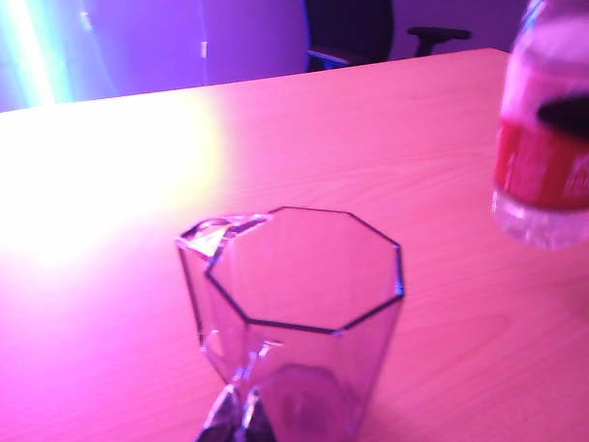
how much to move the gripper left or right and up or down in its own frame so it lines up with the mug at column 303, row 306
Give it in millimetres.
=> Right 17 millimetres and down 72 millimetres.
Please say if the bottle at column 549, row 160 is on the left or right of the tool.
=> Right.
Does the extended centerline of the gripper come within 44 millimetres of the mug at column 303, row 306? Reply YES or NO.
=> NO.
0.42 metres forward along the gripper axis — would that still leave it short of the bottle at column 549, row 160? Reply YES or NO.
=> NO.
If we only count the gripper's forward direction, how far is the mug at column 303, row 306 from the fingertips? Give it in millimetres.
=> 123 millimetres.
